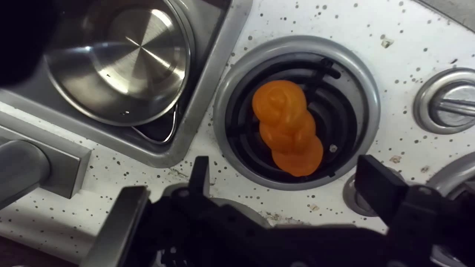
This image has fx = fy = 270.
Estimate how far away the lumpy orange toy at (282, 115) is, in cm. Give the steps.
Real span ≈ 7.7 cm
Opposite edges: (269, 82), (306, 175)
Span in pixels = √((306 − 269)² + (175 − 82)²) = 100 px
Depth = focal length × real span ÷ span in pixels = 270 × 7.7 ÷ 100 = 20.8 cm
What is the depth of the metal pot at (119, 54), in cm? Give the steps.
Real span ≈ 12.5 cm
Opposite edges: (47, 63), (191, 63)
Span in pixels = 191 − 47 = 144 px
Depth = focal length × real span ÷ span in pixels = 270 × 12.5 ÷ 144 = 23.4 cm
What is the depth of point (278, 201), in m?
0.269
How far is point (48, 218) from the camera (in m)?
0.305
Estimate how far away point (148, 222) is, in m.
0.106
